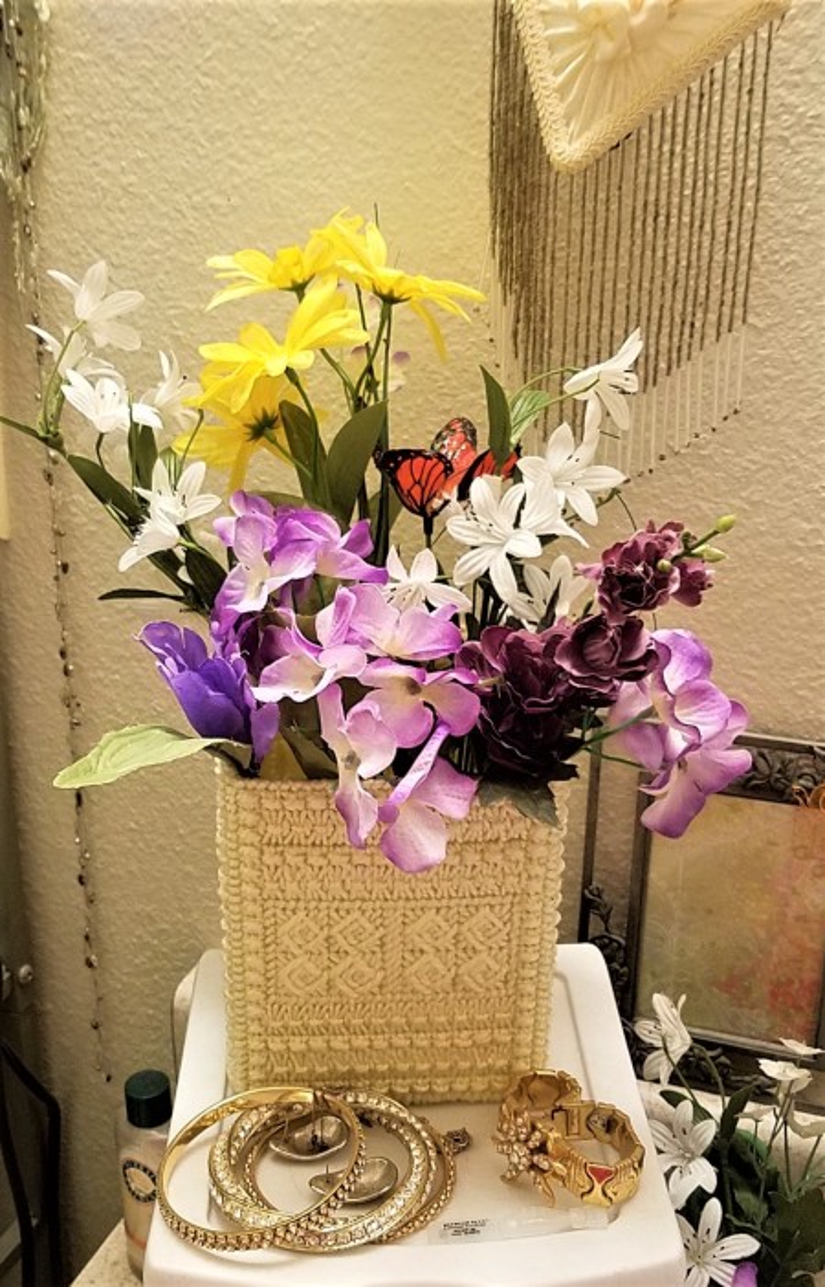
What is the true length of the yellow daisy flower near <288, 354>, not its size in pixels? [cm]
7.2 centimeters

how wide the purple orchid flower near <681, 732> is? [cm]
5.0 centimeters

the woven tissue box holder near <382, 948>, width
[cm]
12.9 centimeters

